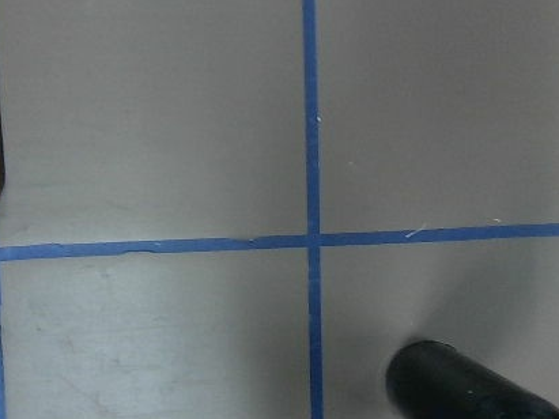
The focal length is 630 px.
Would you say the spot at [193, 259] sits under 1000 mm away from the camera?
Yes

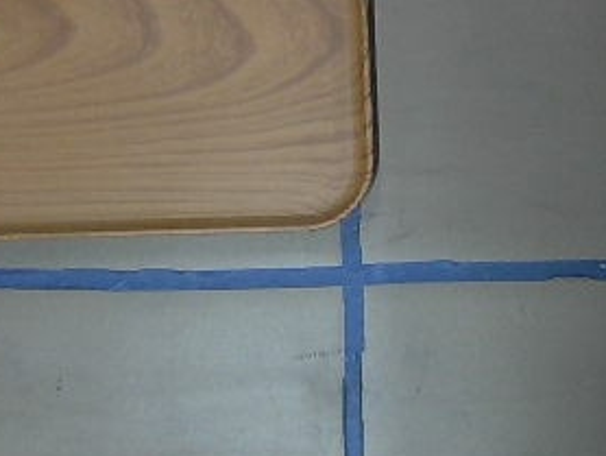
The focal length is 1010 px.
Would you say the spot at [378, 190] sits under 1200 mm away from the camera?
Yes

